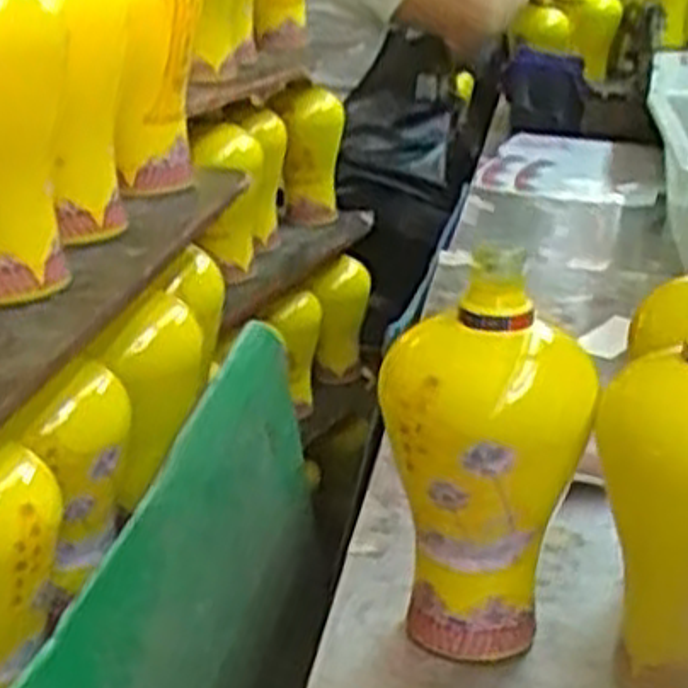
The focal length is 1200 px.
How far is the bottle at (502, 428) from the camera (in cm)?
60.6
